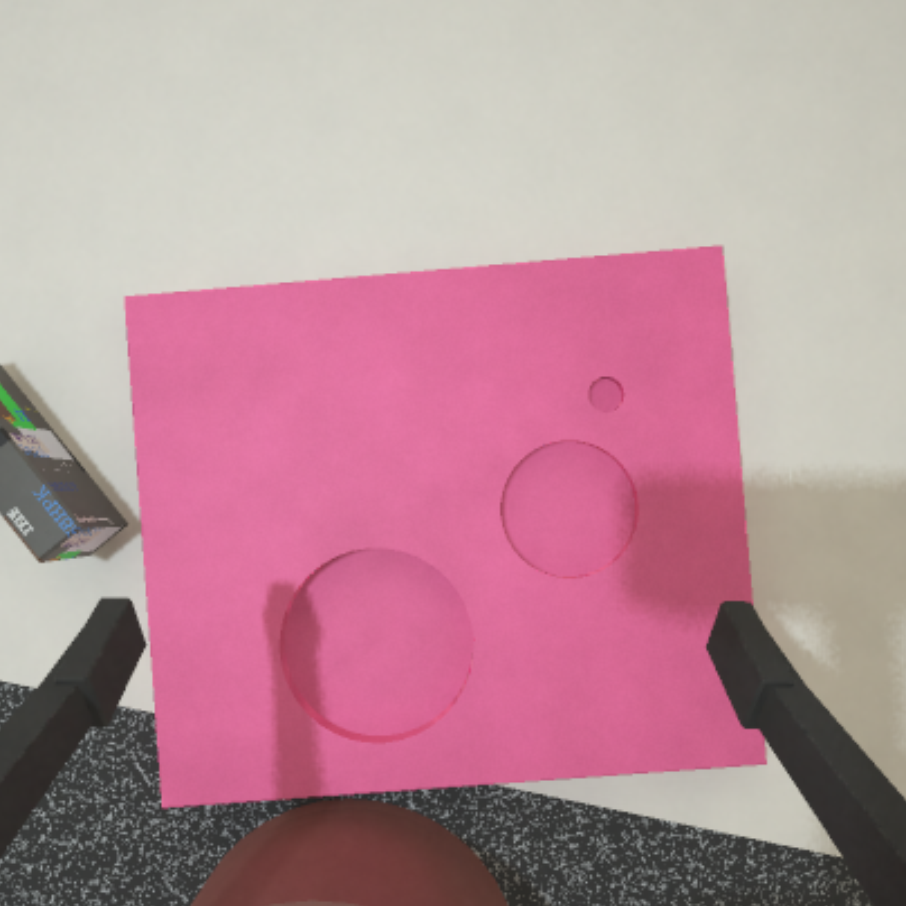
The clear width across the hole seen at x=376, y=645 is 0.05 m.
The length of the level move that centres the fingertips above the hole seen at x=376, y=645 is 0.02 m.
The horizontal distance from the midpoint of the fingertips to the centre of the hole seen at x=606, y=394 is 0.07 m.
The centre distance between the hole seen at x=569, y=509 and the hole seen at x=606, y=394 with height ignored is 0.03 m.
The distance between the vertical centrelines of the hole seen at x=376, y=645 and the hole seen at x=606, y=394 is 0.09 m.
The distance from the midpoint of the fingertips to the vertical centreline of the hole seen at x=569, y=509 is 0.04 m.
